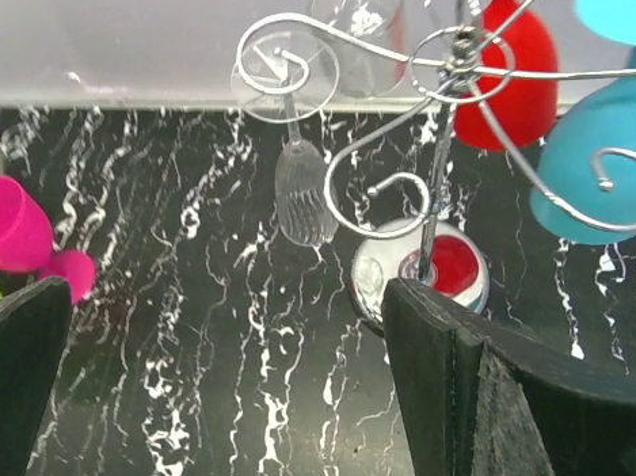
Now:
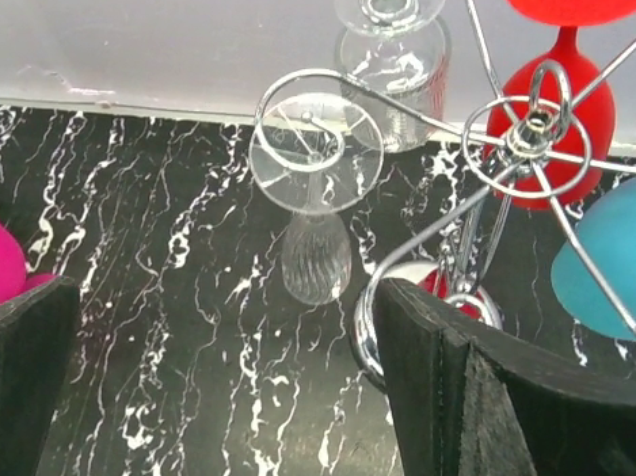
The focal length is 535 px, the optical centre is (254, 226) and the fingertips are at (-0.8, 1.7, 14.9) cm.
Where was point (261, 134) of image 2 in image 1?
[239, 65]
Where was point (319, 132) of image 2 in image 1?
[288, 64]
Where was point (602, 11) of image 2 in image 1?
out of view
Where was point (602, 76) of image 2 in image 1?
[526, 3]
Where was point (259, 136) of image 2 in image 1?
[238, 67]
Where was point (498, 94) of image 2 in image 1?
[439, 28]
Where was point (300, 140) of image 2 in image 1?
[273, 70]
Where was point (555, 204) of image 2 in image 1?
[487, 111]
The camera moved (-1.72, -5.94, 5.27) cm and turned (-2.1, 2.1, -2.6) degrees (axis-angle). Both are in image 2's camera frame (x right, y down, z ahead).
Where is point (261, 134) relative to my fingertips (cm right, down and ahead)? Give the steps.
Same point in image 1: (239, 65)
Lens distortion: small
Without the rotation = (239, 65) rotated by (2.1, -2.1, 2.6) degrees = (227, 42)
Shift in y = 42 - 134 = -92 px
Pixels from centre = 42 - 226 = -184 px
Depth = (focal length · move down - pixels from centre · move ahead) / shift = (535 · (-5.94) - (-184) · 5.27) / (-92) = (-3177.9 - (-969.68)) / (-92) = -2208.22 / (-92) = 24.0 cm
Right of the camera = (x - centre x) · depth / focal length = (261 - 254) · 24.0 / 535 = 0.3 cm
Down from the camera = (y - centre y) · depth / focal length = (134 - 226) · 24.0 / 535 = -4.1 cm
From the fingertips = (right, down, depth) - fingertips = (0.3, -4.1, 24.0) - (-0.8, 1.7, 14.9) = (1.1, -5.8, 9.1) cm
If I closed now, would that point be between the fingertips? no
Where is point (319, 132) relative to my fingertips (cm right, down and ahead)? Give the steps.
Same point in image 1: (288, 64)
Lens distortion: small
Without the rotation = (288, 64) rotated by (2.1, -2.1, 2.6) degrees = (276, 44)
Shift in y = 44 - 132 = -88 px
Pixels from centre = 44 - 226 = -182 px
Depth = (focal length · move down - pixels from centre · move ahead) / shift = (535 · (-5.94) - (-182) · 5.27) / (-88) = (-3177.9 - (-959.14)) / (-88) = -2218.76 / (-88) = 25.2 cm
Right of the camera = (x - centre x) · depth / focal length = (319 - 254) · 25.2 / 535 = 3.1 cm
Down from the camera = (y - centre y) · depth / focal length = (132 - 226) · 25.2 / 535 = -4.4 cm
From the fingertips = (right, down, depth) - fingertips = (3.1, -4.4, 25.2) - (-0.8, 1.7, 14.9) = (3.9, -6.1, 10.3) cm
If I closed now, would that point be between the fingertips? no
